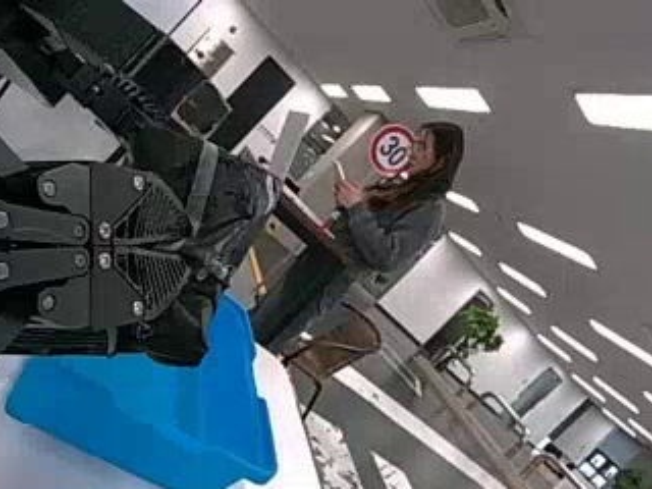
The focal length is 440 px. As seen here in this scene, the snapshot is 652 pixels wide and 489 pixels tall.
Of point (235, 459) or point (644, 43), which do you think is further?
point (644, 43)

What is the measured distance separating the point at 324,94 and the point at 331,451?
19.258 feet

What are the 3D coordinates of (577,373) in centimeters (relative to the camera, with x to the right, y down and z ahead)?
(416.5, 214.5, 723.9)

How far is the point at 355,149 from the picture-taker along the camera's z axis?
617.4cm

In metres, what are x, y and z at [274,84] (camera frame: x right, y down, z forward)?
(-0.814, -2.518, 6.942)

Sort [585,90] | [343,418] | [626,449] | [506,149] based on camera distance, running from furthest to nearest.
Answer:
[626,449] > [506,149] > [343,418] > [585,90]

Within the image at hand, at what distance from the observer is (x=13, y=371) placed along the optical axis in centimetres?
36.2

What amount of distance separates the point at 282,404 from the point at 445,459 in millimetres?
4533

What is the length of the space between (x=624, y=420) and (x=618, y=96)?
6.331 metres

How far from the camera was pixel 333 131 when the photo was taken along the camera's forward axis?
7223 mm

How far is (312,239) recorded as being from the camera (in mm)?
1364

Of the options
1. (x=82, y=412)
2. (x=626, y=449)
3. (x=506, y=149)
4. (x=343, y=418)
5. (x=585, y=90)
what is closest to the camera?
(x=82, y=412)

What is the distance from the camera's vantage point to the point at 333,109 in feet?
23.618

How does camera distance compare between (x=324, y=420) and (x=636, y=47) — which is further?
(x=324, y=420)

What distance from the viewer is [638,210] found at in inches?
134.52

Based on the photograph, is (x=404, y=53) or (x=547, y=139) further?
(x=404, y=53)

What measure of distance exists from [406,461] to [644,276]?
279.2 centimetres

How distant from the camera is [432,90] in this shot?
4.506 metres

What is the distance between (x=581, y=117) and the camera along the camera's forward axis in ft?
10.088

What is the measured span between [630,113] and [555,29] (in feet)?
2.200

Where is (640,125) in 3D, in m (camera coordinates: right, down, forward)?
(1.865, -0.707, 2.576)

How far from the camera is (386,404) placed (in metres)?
4.487

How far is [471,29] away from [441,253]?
4.268m
